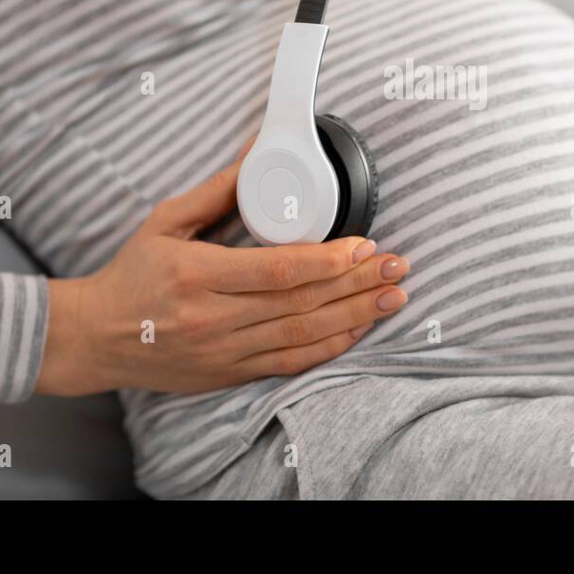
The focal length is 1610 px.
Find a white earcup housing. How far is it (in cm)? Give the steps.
Position in the image: (289, 151)
Edges: (282, 243), (299, 24)
Size in the image = √((299 - 282)² + (243 - 24)²) = 220 px
Actual size ≈ 7.4 cm
Distance = focal length · actual size / size in the image = 1610 · 7.4 / 220 = 54.2 cm
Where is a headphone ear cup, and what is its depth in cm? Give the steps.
Position in the image: (350, 176)
Edges: (337, 117), (361, 235)
Size in the image = √((361 - 337)² + (235 - 117)²) = 120 px
Actual size ≈ 4.1 cm
Distance = focal length · actual size / size in the image = 1610 · 4.1 / 120 = 55.0 cm
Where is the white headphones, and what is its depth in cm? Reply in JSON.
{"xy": [327, 148], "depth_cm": 55.3}
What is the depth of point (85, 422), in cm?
65.8
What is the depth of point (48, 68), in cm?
66.0
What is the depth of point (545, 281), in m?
0.581
